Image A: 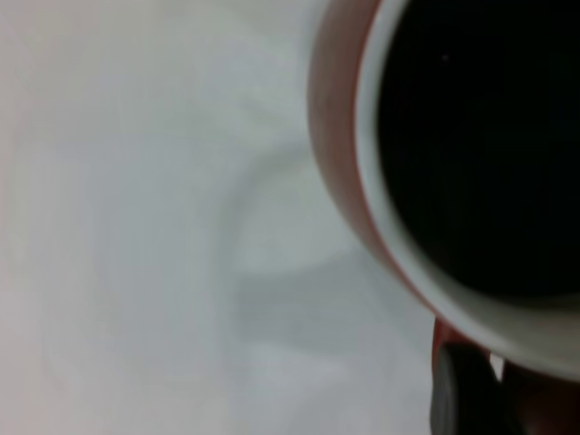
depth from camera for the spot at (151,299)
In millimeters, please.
Around 202 mm.
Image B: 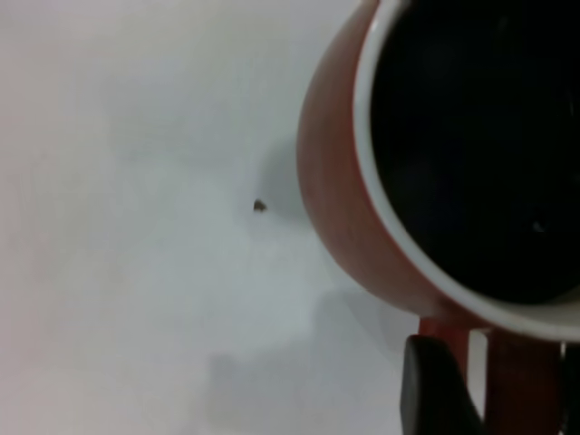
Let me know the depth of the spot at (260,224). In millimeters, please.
Around 198 mm.
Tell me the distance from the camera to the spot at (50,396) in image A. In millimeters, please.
Around 210 mm.
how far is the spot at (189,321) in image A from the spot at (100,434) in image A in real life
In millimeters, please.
Around 53 mm.
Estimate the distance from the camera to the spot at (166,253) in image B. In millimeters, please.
Around 197 mm.
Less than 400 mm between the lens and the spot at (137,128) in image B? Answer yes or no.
Yes.
